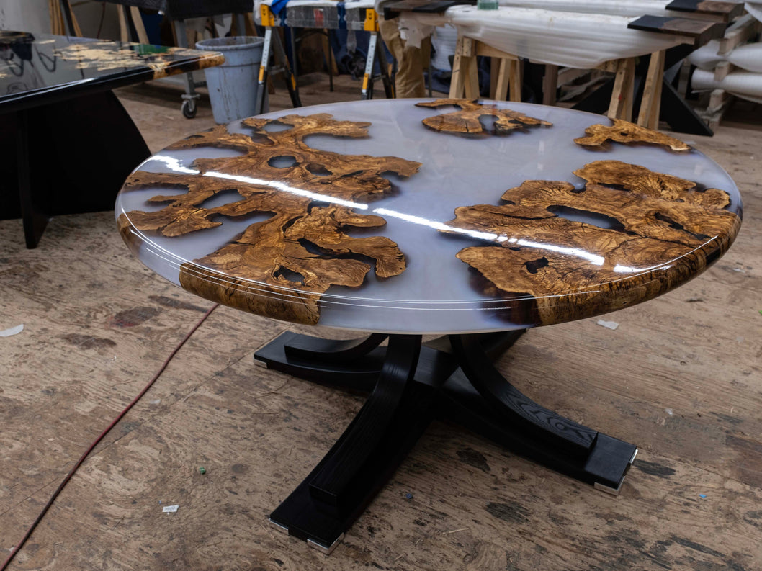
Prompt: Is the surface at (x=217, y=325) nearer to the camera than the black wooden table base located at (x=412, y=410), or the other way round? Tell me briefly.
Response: The black wooden table base located at (x=412, y=410).

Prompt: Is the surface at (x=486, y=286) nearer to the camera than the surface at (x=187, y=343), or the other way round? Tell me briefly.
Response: The surface at (x=486, y=286).

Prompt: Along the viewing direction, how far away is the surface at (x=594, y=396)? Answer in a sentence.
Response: It's roughly 254 centimetres from the lens.

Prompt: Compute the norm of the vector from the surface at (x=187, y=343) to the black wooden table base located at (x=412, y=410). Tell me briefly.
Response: approx 91 centimetres

